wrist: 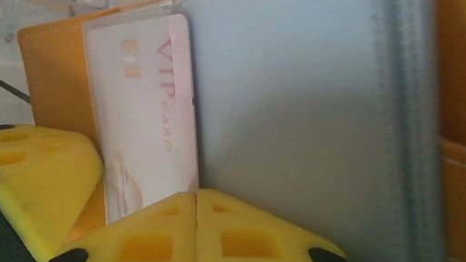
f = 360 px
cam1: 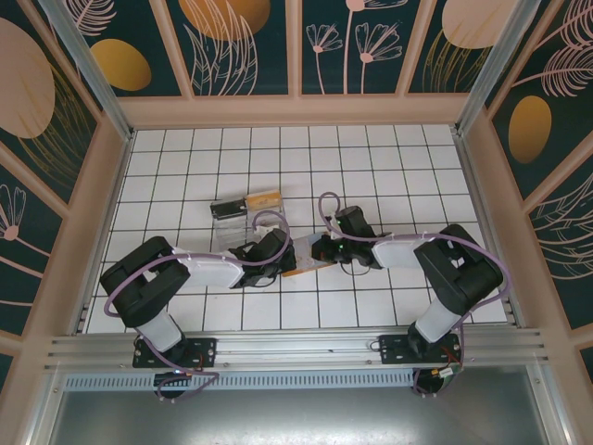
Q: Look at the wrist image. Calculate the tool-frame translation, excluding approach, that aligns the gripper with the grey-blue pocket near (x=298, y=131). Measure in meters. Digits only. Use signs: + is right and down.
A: (0.019, -0.033)
